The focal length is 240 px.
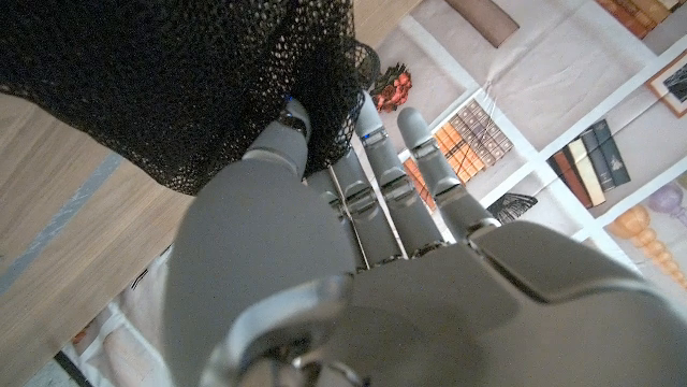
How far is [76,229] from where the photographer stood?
28.2 centimetres

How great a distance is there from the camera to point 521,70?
0.419 m

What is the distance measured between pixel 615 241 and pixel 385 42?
1.712 ft

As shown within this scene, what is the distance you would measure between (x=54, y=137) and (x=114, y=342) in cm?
64.6

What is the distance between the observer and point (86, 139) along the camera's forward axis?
20.1cm

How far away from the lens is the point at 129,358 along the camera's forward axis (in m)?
0.592

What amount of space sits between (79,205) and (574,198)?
71.0cm

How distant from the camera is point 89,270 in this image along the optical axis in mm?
376

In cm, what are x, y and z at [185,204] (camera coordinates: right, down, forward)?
(-27.6, 0.8, 43.1)

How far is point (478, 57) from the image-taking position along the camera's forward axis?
431mm

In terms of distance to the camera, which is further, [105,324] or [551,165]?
[105,324]

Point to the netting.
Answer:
(184, 74)

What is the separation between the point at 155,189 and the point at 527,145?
60.0 centimetres

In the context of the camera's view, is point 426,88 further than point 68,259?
Yes

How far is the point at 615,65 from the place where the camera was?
395 mm

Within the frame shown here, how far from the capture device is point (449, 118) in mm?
441

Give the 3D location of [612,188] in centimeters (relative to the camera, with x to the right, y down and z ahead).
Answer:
(46.7, -1.7, 40.6)

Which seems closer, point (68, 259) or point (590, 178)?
point (68, 259)
